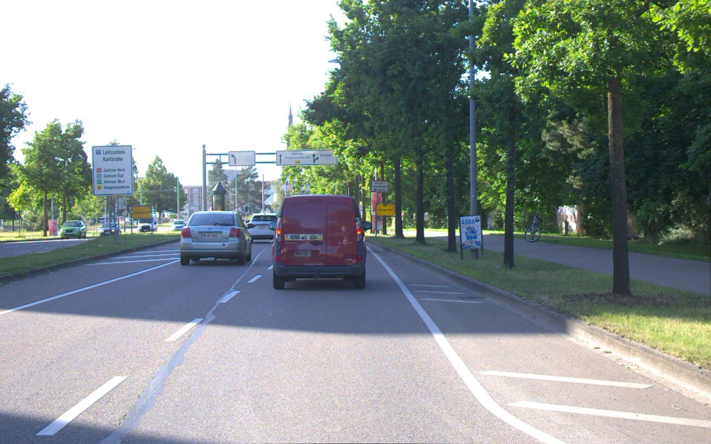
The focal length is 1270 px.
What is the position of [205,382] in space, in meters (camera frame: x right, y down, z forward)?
(-1.30, 1.44, 11.16)

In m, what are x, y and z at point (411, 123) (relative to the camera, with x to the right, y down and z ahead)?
(2.17, -3.53, 47.58)

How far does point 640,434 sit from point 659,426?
39cm

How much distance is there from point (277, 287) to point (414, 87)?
15496 mm

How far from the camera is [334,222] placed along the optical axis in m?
22.9

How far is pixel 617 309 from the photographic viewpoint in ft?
55.7

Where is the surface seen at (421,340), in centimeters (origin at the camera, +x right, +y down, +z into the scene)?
(80, 143, 1492)

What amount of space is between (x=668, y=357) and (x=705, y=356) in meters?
0.40

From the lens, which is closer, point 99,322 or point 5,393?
point 5,393

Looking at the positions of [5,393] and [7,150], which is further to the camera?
[7,150]

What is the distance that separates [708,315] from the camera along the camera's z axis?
54.8ft

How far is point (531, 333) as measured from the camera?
618 inches

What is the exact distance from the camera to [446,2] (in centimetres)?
3820

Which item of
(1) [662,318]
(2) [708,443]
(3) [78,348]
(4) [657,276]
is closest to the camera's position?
(2) [708,443]

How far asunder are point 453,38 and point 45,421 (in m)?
26.9

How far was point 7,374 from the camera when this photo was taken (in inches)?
457

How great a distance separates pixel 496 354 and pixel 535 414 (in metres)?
3.90

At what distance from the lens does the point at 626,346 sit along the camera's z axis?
13.1 meters

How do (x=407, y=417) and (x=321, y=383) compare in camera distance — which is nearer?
(x=407, y=417)

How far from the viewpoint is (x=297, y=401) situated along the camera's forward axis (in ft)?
33.2

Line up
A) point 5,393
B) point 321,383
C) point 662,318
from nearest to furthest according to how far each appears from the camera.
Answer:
point 5,393 < point 321,383 < point 662,318

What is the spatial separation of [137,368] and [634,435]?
17.1ft

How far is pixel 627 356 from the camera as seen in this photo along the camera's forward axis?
13.0m
